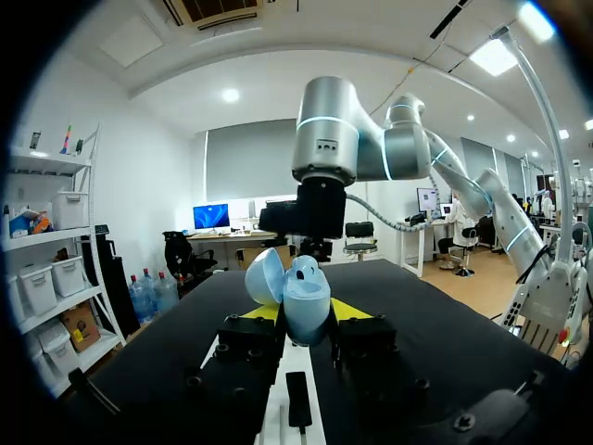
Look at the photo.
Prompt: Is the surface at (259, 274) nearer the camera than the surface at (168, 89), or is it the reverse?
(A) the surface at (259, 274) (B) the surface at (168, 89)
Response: A

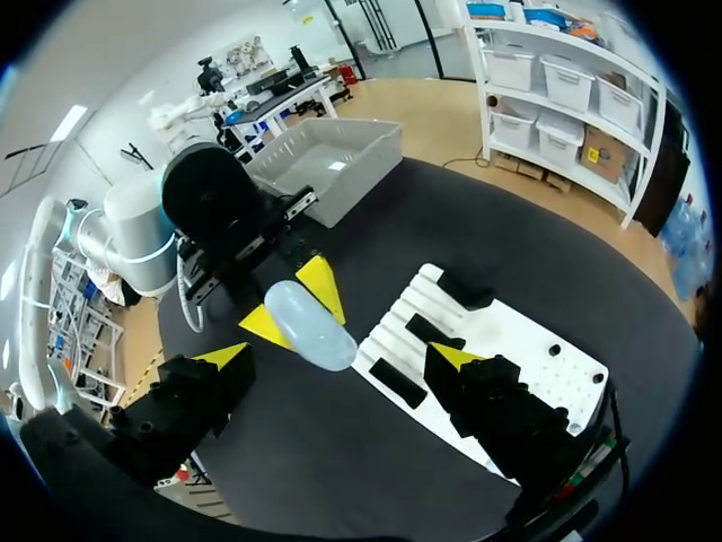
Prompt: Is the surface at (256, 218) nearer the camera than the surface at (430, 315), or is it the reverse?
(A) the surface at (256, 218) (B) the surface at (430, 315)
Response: A

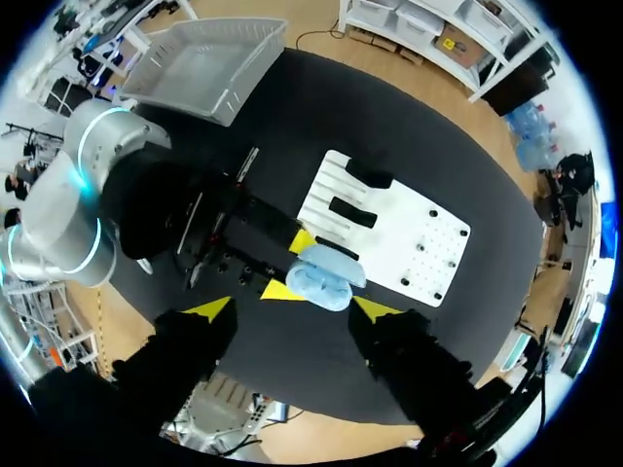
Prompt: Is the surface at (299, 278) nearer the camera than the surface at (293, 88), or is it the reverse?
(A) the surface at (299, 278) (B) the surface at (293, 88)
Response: A

